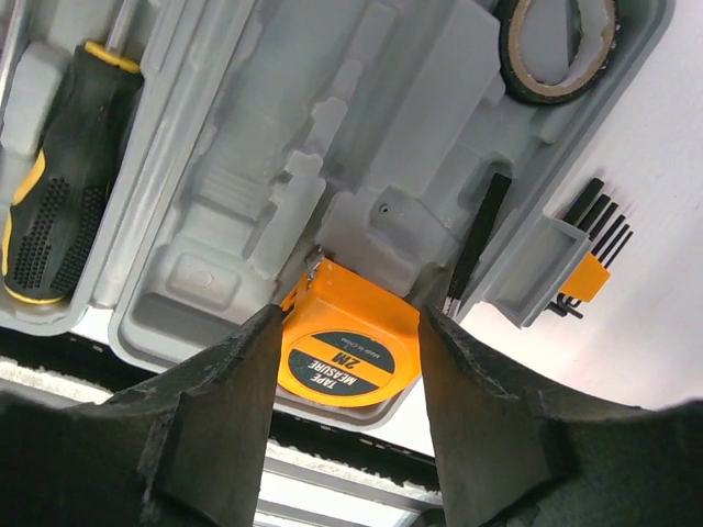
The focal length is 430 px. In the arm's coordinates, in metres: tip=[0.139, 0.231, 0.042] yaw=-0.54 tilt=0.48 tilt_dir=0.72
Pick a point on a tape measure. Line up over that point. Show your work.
Tape measure: at (342, 358)
Going straight down, the gripper lands at: (349, 311)
Error right in the image ≈ -0.003 m
Error up in the image ≈ -0.023 m
Image right, in the arm's axes = (cos(yaw), sin(yaw)) = (cos(-0.54), sin(-0.54)) = (0.858, -0.514)
Image up, in the arm's axes = (-sin(yaw), cos(yaw)) = (0.514, 0.858)
Move = error right × image right + error up × image up = -0.003 × (0.858, -0.514) + (-0.023) × (0.514, 0.858) = (-0.014, -0.018) m
Goal = tip + move = (0.139, 0.231) + (-0.014, -0.018) = (0.125, 0.213) m
Length of the move = √((-0.014)² + (-0.018)²) = 0.023 m
Lined up before the move (within 0.02 m)? 0.023 ≥ 0.02, so no
